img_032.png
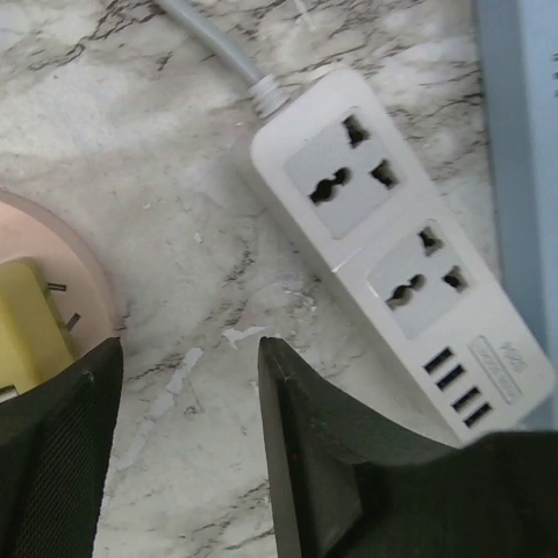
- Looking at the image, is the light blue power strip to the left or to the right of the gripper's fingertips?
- right
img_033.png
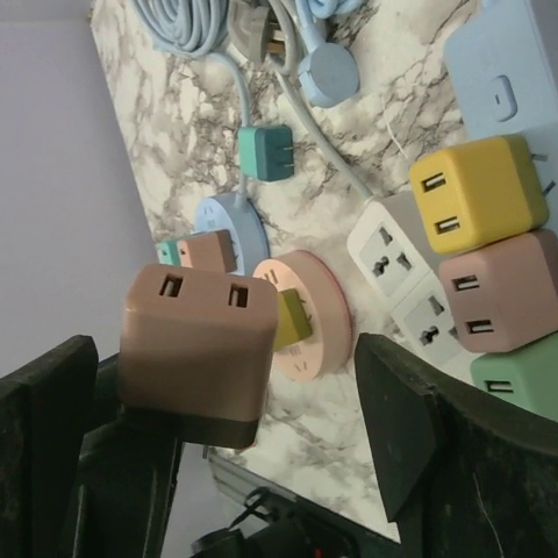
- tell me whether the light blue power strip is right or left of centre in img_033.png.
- right
